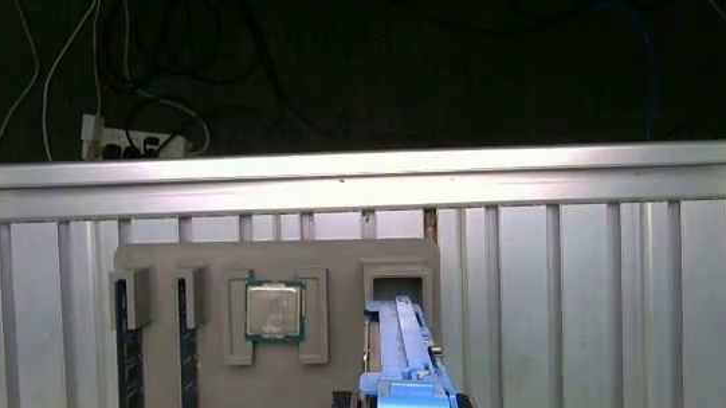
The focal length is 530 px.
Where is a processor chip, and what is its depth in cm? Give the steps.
Position in the image: (274, 303)
Endpoints: (273, 339), (275, 282)
Size in the image = sqrt((275 - 273)^2 + (339 - 282)^2) = 57 px
Actual size ≈ 3.6 cm
Depth = focal length * actual size / size in the image = 530 * 3.6 / 57 = 33.5 cm
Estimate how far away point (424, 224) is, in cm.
34.7
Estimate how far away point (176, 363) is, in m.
0.338
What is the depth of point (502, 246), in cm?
34.6
